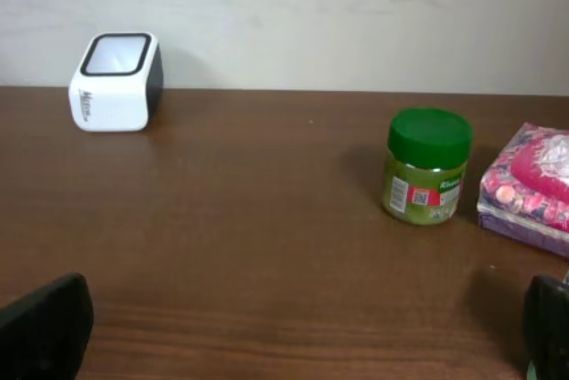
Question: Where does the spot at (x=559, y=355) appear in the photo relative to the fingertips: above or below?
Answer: below

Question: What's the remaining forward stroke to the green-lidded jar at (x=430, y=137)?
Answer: 0.232 meters

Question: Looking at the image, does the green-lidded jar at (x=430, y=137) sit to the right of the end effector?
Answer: yes

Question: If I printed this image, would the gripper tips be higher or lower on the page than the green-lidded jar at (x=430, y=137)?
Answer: lower

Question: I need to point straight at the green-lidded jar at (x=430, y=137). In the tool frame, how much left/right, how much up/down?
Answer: 0.098 meters to the right, 0.064 meters down

